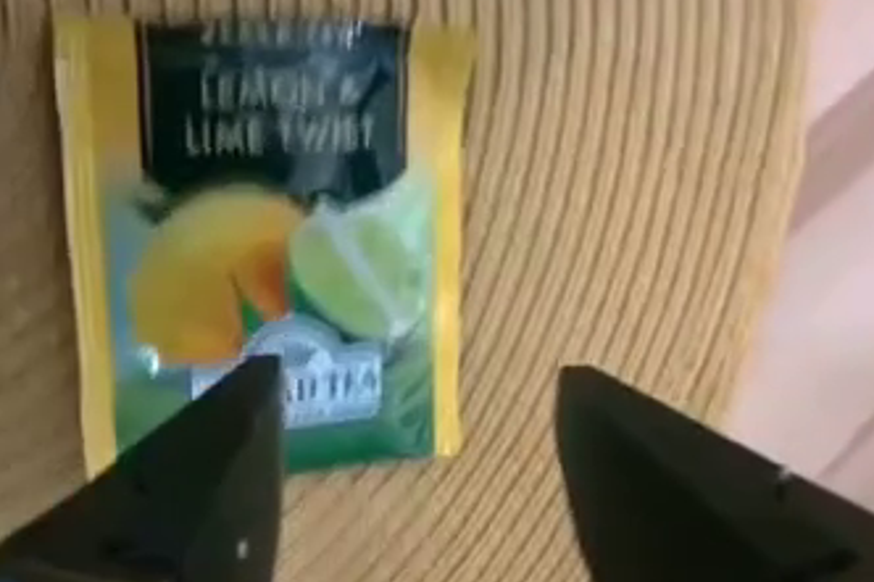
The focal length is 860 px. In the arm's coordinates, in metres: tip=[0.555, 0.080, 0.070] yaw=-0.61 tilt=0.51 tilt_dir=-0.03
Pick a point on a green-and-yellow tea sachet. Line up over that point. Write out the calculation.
Green-and-yellow tea sachet: at (269, 243)
Where the gripper would land: (316, 347)
Gap right in the image ≈ -0.008 m
Gap up in the image ≈ 0.017 m
Image right, in the arm's axes = (cos(yaw), sin(yaw)) = (cos(-0.61), sin(-0.61)) = (0.820, -0.573)
Image up, in the arm's axes = (-sin(yaw), cos(yaw)) = (0.573, 0.820)
Move = gap right × image right + gap up × image up = -0.008 × (0.820, -0.573) + 0.017 × (0.573, 0.820) = (0.003, 0.019) m
New position = tip + move = (0.555, 0.080) + (0.003, 0.019) = (0.558, 0.099) m
Distance to move = √(0.003² + 0.019²) = 0.019 m
Lined up to begin with (within 0.02 m)? 0.019 < 0.02, so yes
